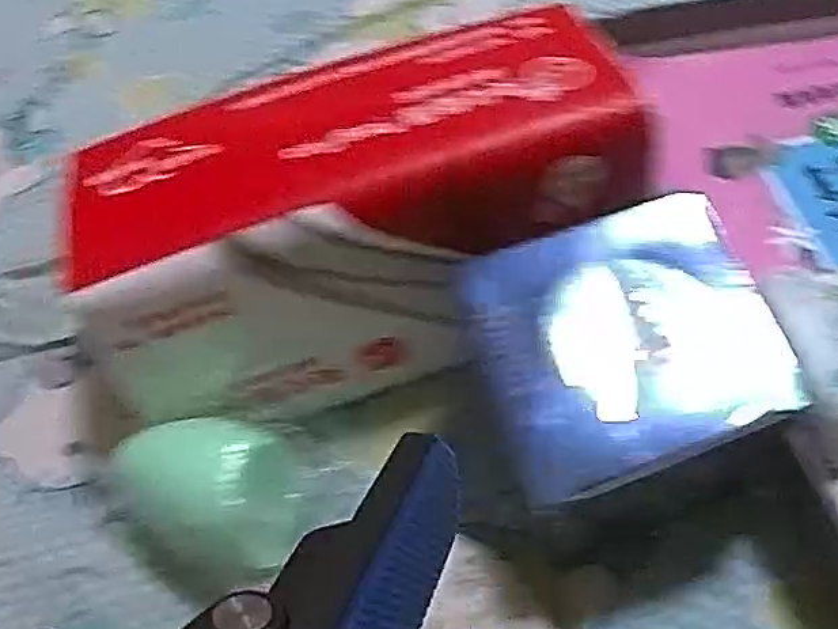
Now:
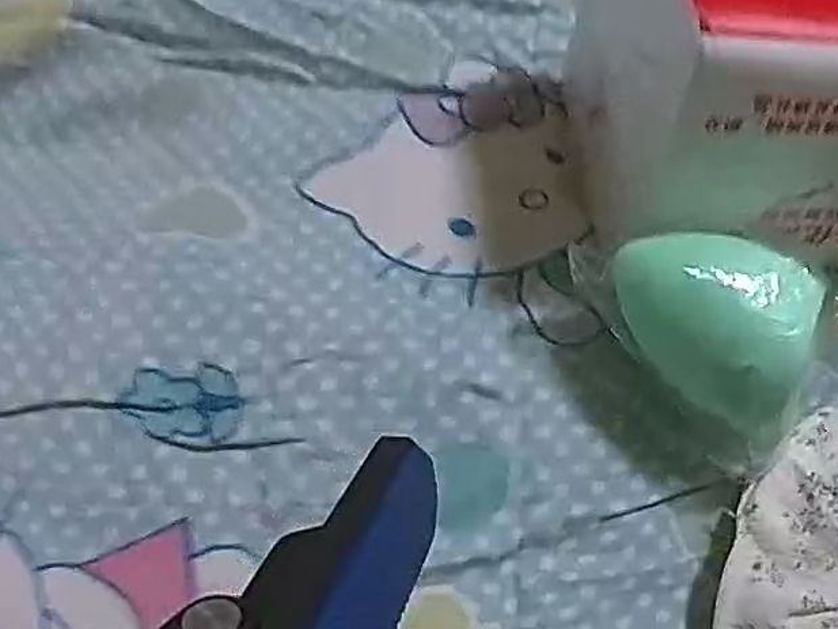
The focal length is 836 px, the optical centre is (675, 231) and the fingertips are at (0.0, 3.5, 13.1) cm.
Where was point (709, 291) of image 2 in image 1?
[164, 470]
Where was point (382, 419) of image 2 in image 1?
[28, 602]
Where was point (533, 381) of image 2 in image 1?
[116, 555]
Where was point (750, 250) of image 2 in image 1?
[204, 427]
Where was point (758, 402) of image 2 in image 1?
[218, 547]
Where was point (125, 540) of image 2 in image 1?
out of view
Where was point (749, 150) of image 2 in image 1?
[167, 353]
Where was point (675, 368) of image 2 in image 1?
[166, 533]
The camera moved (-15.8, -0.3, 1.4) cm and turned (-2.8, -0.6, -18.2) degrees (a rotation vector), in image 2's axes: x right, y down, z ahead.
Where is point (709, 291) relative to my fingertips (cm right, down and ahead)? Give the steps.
Same point in image 1: (164, 470)
Lens distortion: too large to triangulate
Depth by eye ≈ 17.8 cm
Right of the camera = (x − centre x) × depth / focal length = (709 − 675) × 17.8 / 836 = 0.7 cm
Down from the camera = (y − centre y) × depth / focal length = (291 − 231) × 17.8 / 836 = 1.3 cm
Offset = (right, down, depth) − fingertips = (0.7, 1.3, 17.8) − (0.0, 3.5, 13.1) = (0.7, -2.2, 4.7) cm
Would the fingertips close on that exact spot? no
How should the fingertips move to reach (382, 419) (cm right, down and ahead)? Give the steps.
Same point in image 1: (28, 602)
Lens distortion: too large to triangulate
Depth by eye ≈ 17.2 cm
Right of the camera ≈ -6.4 cm
Down from the camera ≈ 4.1 cm
Offset = (right, down, depth) − fingertips = (-6.4, 4.1, 17.2) − (0.0, 3.5, 13.1) = (-6.4, 0.6, 4.1) cm
Would the fingertips close on that exact spot? no
